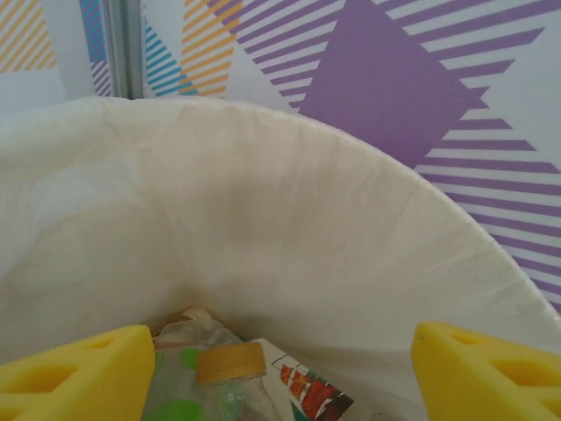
the point at [24, 94] compared to the point at [401, 85], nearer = the point at [401, 85]
the point at [427, 360] compared to the point at [216, 32], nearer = the point at [427, 360]
the point at [280, 72] compared to the point at [30, 230], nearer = the point at [30, 230]
dist the point at [280, 72] to the point at [401, 85] = 3.8 inches
depth of the point at [95, 138] = 5.2 inches
the point at [95, 138]–the point at [30, 230] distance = 1.8 inches
